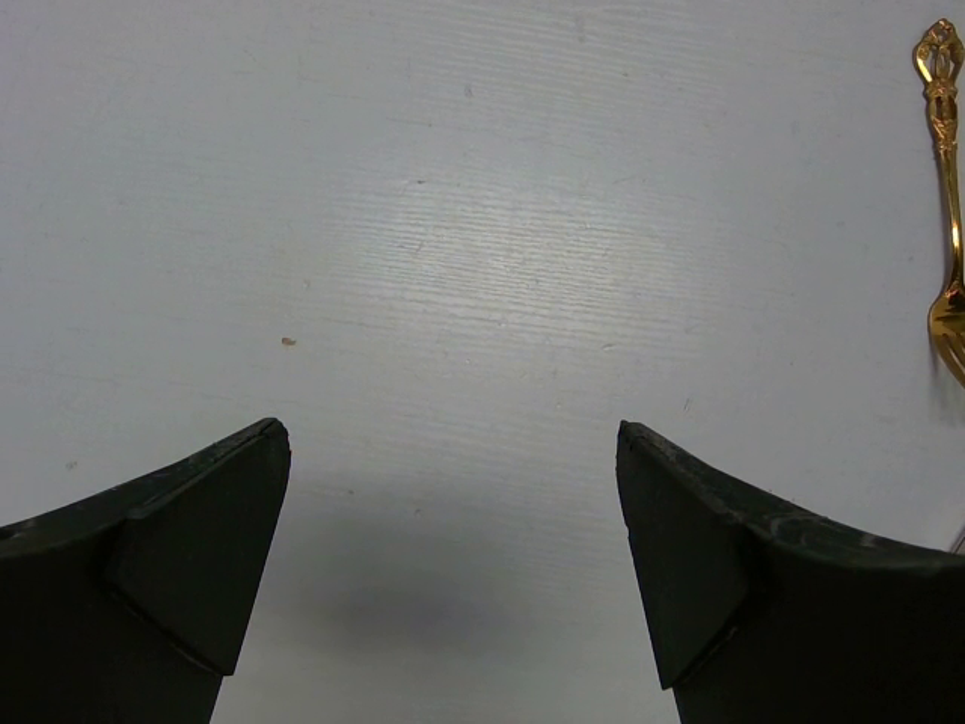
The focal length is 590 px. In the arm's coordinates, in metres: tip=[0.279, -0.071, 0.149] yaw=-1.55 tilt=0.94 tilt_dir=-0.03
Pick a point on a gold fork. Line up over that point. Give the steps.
Gold fork: at (940, 53)
Going straight down, the gripper lands at: (442, 417)
Gap right in the picture ~ 0.254 m
Gap up in the picture ~ 0.186 m
Picture right, in the arm's axes = (cos(yaw), sin(yaw)) = (cos(-1.55), sin(-1.55)) = (0.021, -1.000)
Picture up, in the arm's axes = (-sin(yaw), cos(yaw)) = (1.000, 0.021)
Move = gap right * picture right + gap up * picture up = 0.254 * (0.021, -1.000) + 0.186 * (1.000, 0.021) = (0.191, -0.250) m
New position = tip + move = (0.279, -0.071) + (0.191, -0.250) = (0.470, -0.321) m
Distance to move = sqrt(0.191**2 + (-0.250)**2) = 0.315 m
Lined up before moving (within 0.02 m)? 0.315 >= 0.02, so no
